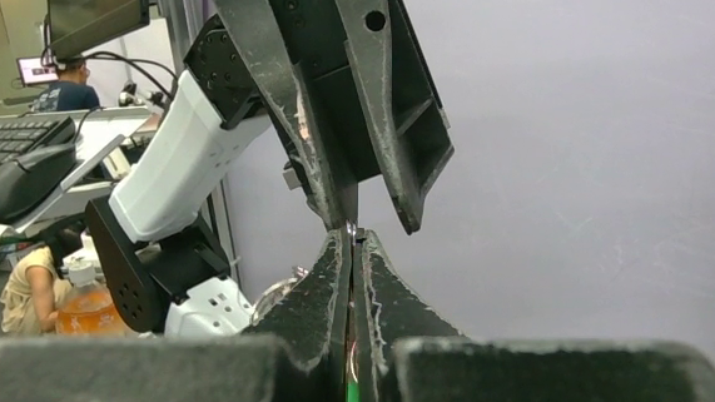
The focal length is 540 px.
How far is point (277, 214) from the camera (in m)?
0.74
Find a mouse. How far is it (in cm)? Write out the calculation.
Position in the image: (20, 183)
Edge pixels: (10, 160), (41, 201)
Size in the image = sqrt((41 - 10)^2 + (201 - 160)^2) = 51 px
Physical size: about 4.8 cm
Depth = focal length * physical size / size in the image = 540 * 4.8 / 51 = 50.8 cm
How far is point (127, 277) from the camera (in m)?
0.46
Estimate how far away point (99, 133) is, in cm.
54.8
